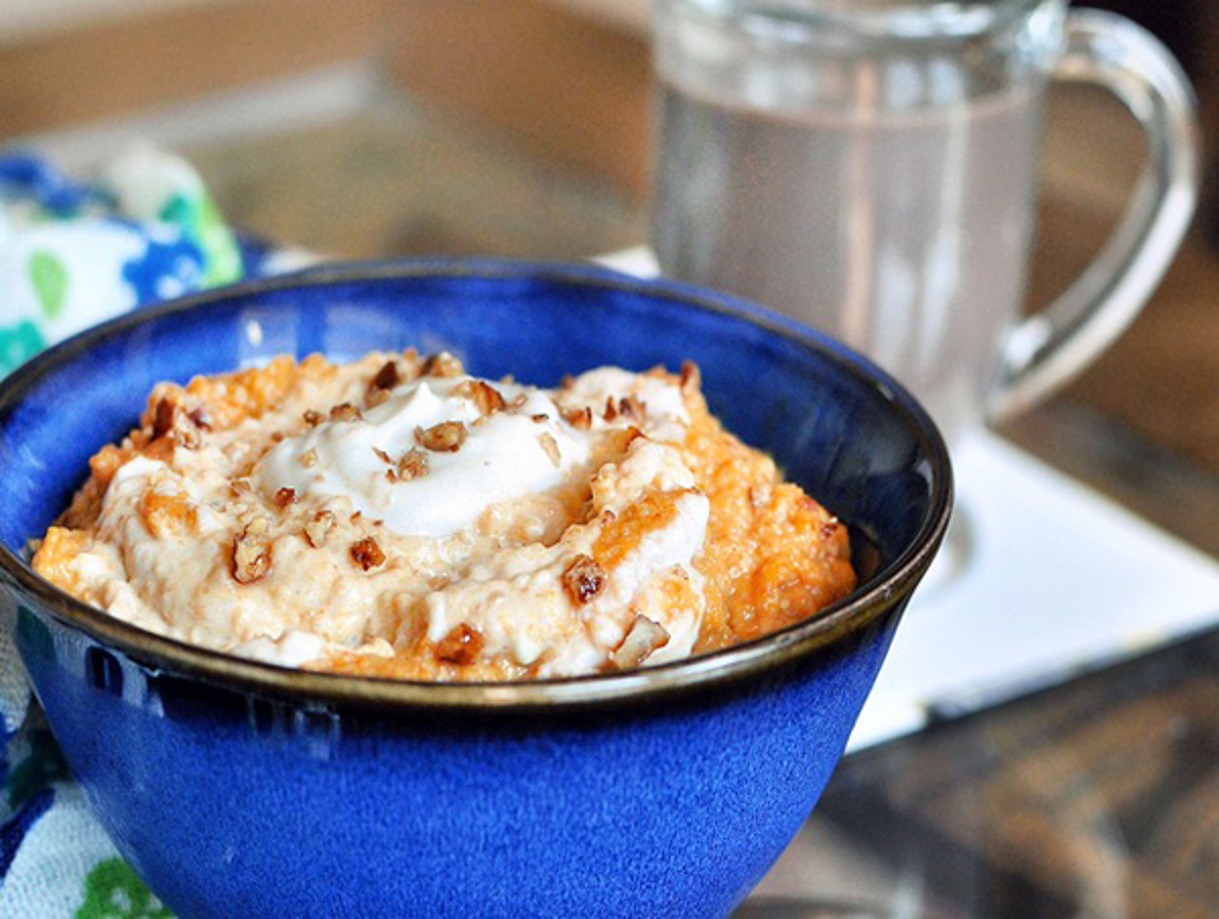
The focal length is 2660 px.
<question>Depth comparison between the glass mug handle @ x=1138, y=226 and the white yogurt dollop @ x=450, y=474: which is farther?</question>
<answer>The glass mug handle.</answer>
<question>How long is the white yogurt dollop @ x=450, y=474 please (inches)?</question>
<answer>1.9 in.</answer>
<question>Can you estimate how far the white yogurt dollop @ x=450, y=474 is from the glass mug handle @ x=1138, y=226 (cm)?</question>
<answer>21.4 cm.</answer>
